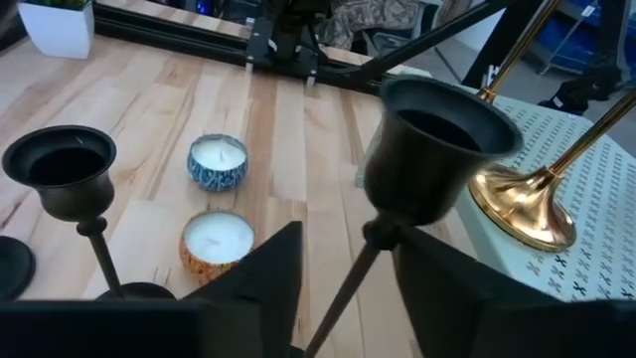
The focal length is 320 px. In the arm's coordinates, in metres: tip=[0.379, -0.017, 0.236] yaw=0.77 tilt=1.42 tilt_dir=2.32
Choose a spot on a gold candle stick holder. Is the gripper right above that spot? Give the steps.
Gold candle stick holder: pixel (513, 195)
Spot straight below the gripper: (350, 238)
Error right in the picture ≈ 0.108 m
Error up in the picture ≈ 0.077 m
Picture right, in the arm's axes = (cos(yaw), sin(yaw)) = (cos(0.77), sin(0.77)) = (0.718, 0.696)
Picture up, in the arm's axes = (-sin(yaw), cos(yaw)) = (-0.696, 0.718)
Move = error right · picture right + error up · picture up = 0.108 · (0.718, 0.696) + 0.077 · (-0.696, 0.718) = (0.024, 0.130) m
Target = tip + move = (0.379, -0.017) + (0.024, 0.130) = (0.403, 0.113) m
Length of the move = √(0.024² + 0.130²) = 0.132 m
Lined up (within 0.02 m)? 0.132 ≥ 0.02, so no
